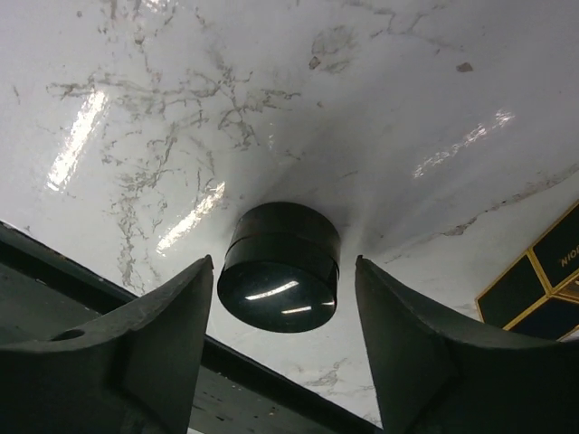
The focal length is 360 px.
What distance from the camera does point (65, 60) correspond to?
11.4 centimetres

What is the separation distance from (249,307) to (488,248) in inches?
3.89

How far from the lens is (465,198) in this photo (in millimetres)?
128

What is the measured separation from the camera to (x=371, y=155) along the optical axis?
4.79 inches

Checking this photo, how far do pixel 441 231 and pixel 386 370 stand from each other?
0.062 meters

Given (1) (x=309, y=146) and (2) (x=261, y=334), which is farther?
(2) (x=261, y=334)

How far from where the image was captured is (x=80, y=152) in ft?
0.453

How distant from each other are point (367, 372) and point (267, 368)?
72 mm

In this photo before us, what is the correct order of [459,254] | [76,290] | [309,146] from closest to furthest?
[309,146], [459,254], [76,290]

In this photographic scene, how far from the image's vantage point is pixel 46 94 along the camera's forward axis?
0.404 feet

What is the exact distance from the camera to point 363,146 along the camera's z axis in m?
0.120

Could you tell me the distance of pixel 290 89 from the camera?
0.110 metres

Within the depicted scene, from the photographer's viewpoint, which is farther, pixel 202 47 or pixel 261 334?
pixel 261 334

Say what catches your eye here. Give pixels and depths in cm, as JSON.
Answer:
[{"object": "gold-and-black lipstick", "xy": [538, 289], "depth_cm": 12.8}, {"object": "marble table", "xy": [227, 90], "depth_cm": 11.3}]

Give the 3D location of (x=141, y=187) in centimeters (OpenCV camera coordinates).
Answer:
(-6.0, -1.3, 14.6)

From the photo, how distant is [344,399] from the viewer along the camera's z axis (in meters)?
0.255

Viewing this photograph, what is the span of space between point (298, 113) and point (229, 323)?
13.8 cm

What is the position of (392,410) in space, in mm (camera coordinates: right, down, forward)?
(30, 55, 99)
